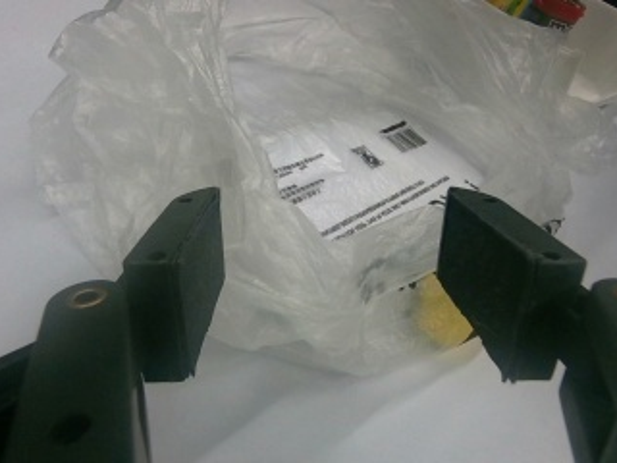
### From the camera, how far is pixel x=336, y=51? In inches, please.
15.3 in

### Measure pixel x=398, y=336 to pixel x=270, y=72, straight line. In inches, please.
9.8 in

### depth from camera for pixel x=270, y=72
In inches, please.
13.4 in

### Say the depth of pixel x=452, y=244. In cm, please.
10.6 cm

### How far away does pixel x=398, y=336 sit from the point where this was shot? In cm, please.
17.5 cm

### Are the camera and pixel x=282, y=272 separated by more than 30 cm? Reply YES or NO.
NO

